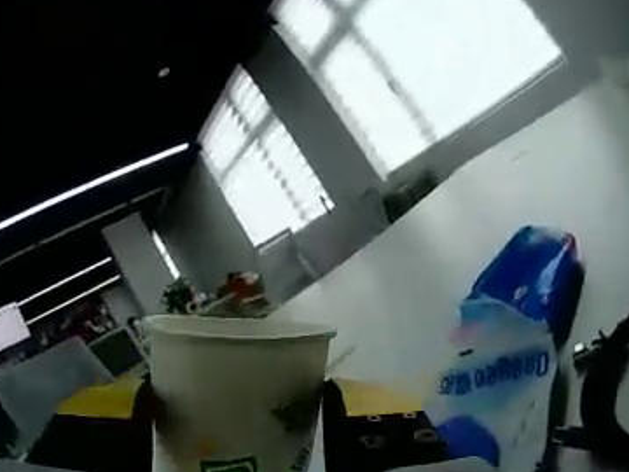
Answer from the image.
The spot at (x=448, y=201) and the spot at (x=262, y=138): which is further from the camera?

For the spot at (x=448, y=201) versus the spot at (x=262, y=138), the deeper object is the spot at (x=262, y=138).

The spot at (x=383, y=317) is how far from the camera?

From the lens, the spot at (x=383, y=317) is about 0.52 m away.

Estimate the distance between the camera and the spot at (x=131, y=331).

Along the camera's viewing axis, the spot at (x=131, y=331) is 2.25 m out.

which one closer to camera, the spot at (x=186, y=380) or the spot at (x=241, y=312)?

Of the spot at (x=186, y=380) and the spot at (x=241, y=312), nearest the camera position is the spot at (x=186, y=380).

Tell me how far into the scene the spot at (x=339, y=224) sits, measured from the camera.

From the lens, the spot at (x=339, y=224) is about 1.95 m away.

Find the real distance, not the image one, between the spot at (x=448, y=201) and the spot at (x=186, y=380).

The distance from the spot at (x=448, y=201) to the spot at (x=186, y=380) is 1.08 m.

